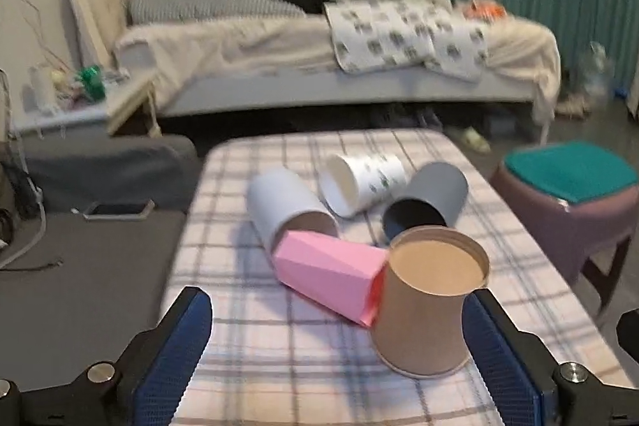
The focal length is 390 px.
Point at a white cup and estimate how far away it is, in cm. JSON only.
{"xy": [351, 183], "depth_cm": 43.3}
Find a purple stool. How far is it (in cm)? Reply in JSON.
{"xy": [567, 232], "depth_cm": 56.8}
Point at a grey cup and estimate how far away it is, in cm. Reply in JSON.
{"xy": [433, 198], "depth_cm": 36.8}
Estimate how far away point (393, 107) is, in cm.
177.1
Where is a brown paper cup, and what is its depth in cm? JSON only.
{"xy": [437, 266], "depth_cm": 26.7}
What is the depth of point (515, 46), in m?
1.530
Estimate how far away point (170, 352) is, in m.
0.081
